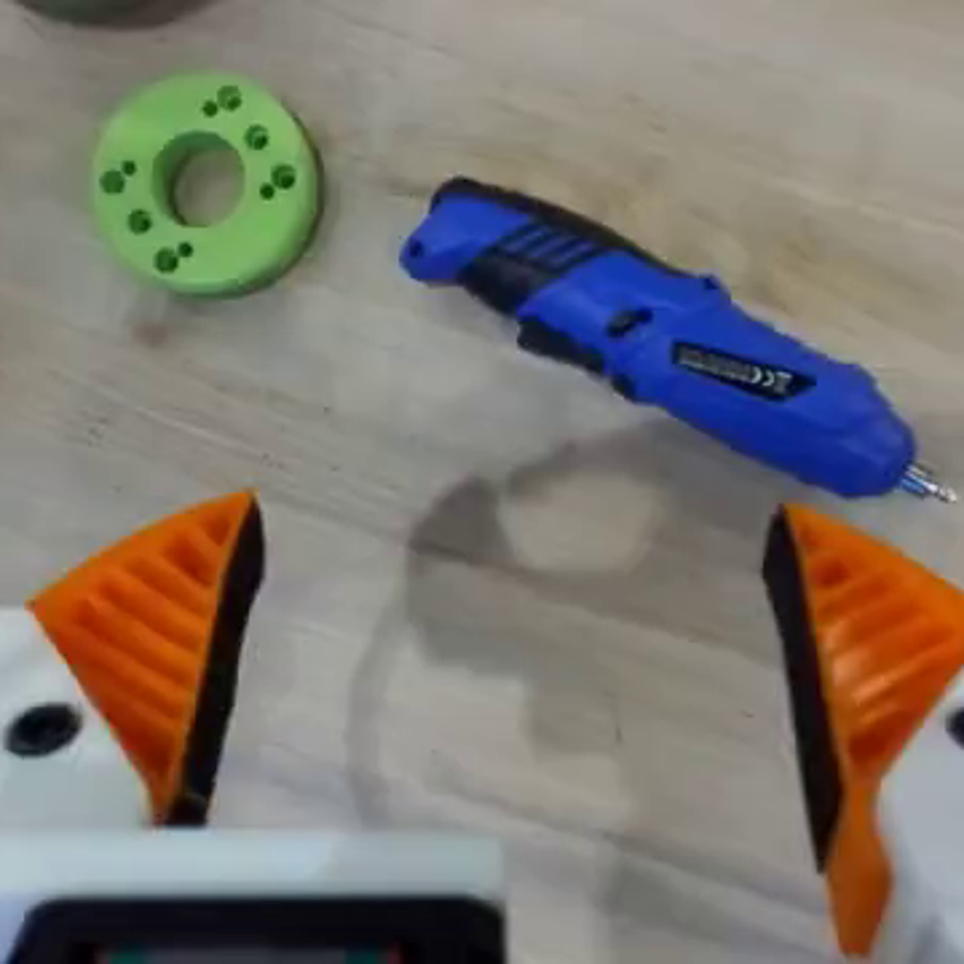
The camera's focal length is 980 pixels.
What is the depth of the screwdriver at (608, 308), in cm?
35.7
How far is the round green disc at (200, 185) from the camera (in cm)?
39.2
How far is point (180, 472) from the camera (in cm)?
40.7
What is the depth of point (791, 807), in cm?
39.0
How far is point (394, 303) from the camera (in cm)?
40.2
